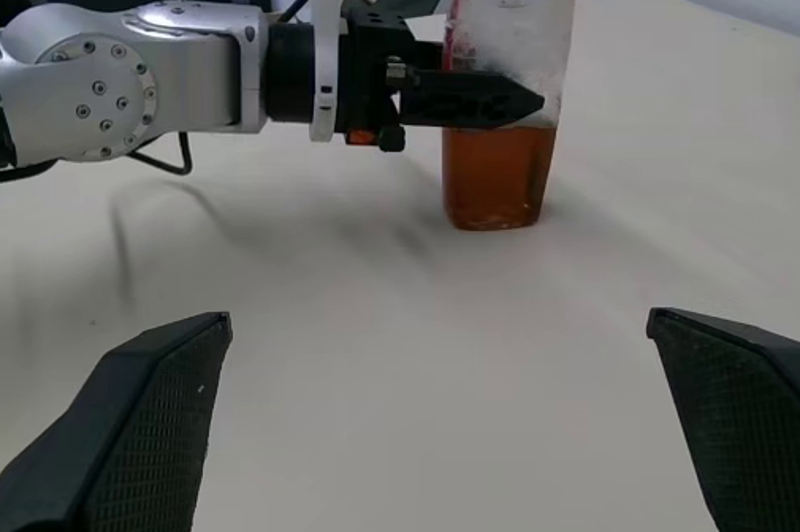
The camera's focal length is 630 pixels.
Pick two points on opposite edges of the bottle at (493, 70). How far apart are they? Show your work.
Physical size ≈ 6.1 cm
Opposite edges: (448, 66), (563, 77)
Apparent size = √((563 − 448)² + (77 − 66)²) = 116 px
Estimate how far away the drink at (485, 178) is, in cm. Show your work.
Physical size ≈ 5.7 cm
Opposite edges: (444, 178), (547, 178)
Apparent size = 547 − 444 = 103 px
Depth = focal length × physical size / apparent size = 630 × 5.7 / 103 = 34.9 cm
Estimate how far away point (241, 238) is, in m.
0.349
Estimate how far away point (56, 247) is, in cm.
34.8
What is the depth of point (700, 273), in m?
0.318
